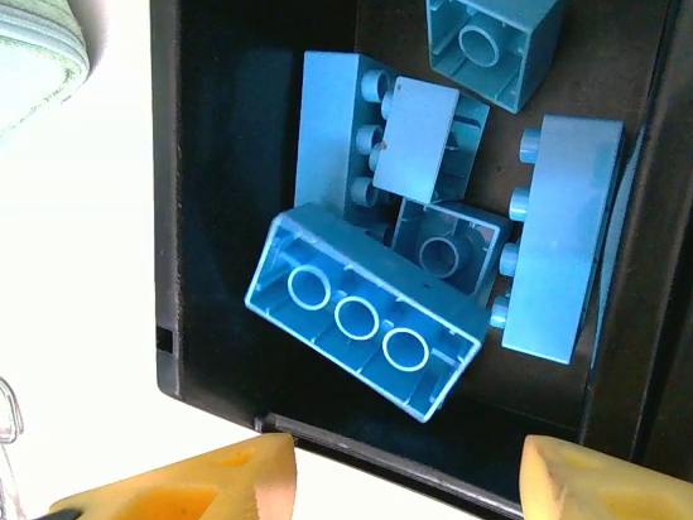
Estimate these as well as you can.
**Question:** Which side of the image, left or right, is nearer to the blue lego at (495, 29)?
**Answer:** right

**Question:** Pushing it toward the image centre, which direction does the blue brick at (562, 211) go: left or right?
**Answer:** left

**Question:** Scanning the photo from top to bottom, do you reach the blue lego at (495, 29) after the blue brick at (562, 211)?
**Answer:** no

